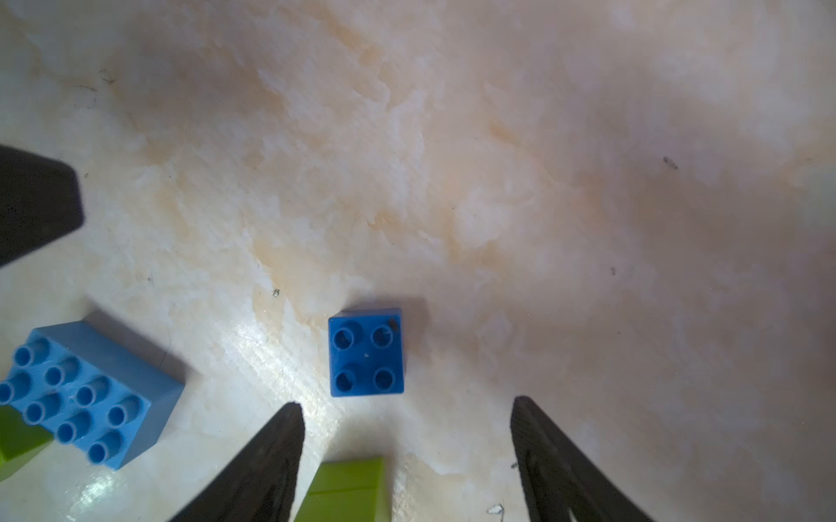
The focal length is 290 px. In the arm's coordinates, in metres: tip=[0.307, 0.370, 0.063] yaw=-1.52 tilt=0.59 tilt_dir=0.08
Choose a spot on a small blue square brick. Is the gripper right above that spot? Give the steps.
Small blue square brick: pixel (366, 353)
Spot straight below the gripper: (411, 374)
Gap right in the picture: about -0.019 m
Gap up in the picture: about 0.014 m
Picture right, in the arm's axes = (cos(yaw), sin(yaw)) = (cos(-1.52), sin(-1.52)) = (0.051, -0.999)
Picture up, in the arm's axes = (-sin(yaw), cos(yaw)) = (0.999, 0.051)
Move = gap right * picture right + gap up * picture up = -0.019 * (0.051, -0.999) + 0.014 * (0.999, 0.051) = (0.013, 0.020) m
Goal = tip + move = (0.307, 0.370) + (0.013, 0.020) = (0.320, 0.390) m
Length of the move = sqrt(0.013^2 + 0.020^2) = 0.024 m
Lined up (within 0.02 m)? 0.024 >= 0.02, so no
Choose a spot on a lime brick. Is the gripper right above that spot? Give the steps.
Lime brick: pixel (347, 487)
Spot straight below the gripper: (411, 374)
Gap right in the picture: about -0.027 m
Gap up in the picture: about -0.039 m
Picture right, in the arm's axes = (cos(yaw), sin(yaw)) = (cos(-1.52), sin(-1.52)) = (0.051, -0.999)
Picture up, in the arm's axes = (-sin(yaw), cos(yaw)) = (0.999, 0.051)
Move = gap right * picture right + gap up * picture up = -0.027 * (0.051, -0.999) + (-0.039) * (0.999, 0.051) = (-0.040, 0.025) m
Goal = tip + move = (0.307, 0.370) + (-0.040, 0.025) = (0.267, 0.395) m
Length of the move = sqrt((-0.040)^2 + 0.025^2) = 0.047 m
Lined up (within 0.02 m)? 0.047 >= 0.02, so no
